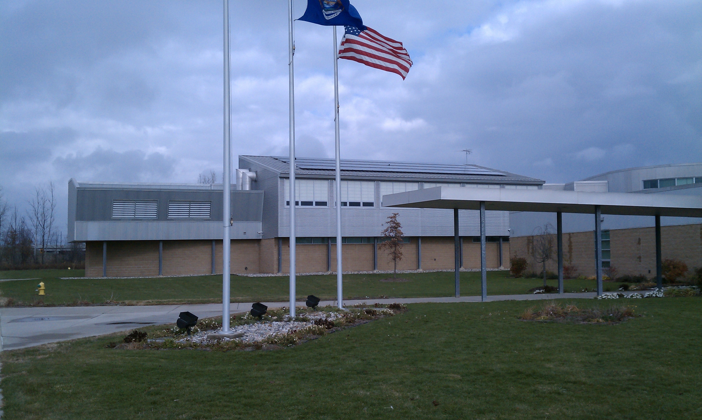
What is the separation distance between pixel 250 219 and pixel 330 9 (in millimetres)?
30707

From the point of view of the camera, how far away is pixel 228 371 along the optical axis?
880cm

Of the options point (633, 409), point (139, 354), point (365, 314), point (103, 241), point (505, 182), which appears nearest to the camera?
point (633, 409)

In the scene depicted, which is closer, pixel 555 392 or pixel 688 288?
pixel 555 392

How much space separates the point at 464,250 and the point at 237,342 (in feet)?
128

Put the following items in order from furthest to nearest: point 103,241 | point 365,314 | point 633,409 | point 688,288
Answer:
point 103,241 → point 688,288 → point 365,314 → point 633,409

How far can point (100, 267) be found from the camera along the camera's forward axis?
40.1 meters

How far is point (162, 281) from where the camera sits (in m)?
35.2

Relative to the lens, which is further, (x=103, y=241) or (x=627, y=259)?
(x=103, y=241)

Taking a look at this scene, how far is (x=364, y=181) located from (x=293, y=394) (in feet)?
121

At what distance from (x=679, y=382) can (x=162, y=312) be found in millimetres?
16686

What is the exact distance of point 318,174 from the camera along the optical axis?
42.0m

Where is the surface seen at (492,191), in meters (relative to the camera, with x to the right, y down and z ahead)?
(5.22, -0.67, 19.25)

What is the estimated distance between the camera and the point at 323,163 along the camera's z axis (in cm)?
4609

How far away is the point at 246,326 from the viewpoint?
13828 millimetres

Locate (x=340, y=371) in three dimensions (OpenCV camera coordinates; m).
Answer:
(-0.18, 2.70, 8.77)

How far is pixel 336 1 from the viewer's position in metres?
14.3

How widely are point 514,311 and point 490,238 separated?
34.5 m

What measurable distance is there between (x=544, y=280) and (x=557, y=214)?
7.15 metres

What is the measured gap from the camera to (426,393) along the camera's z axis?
24.1ft

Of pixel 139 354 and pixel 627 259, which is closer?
pixel 139 354

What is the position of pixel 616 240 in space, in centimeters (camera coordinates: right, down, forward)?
(1654, 190, 3266)

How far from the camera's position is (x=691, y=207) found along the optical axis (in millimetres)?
21734
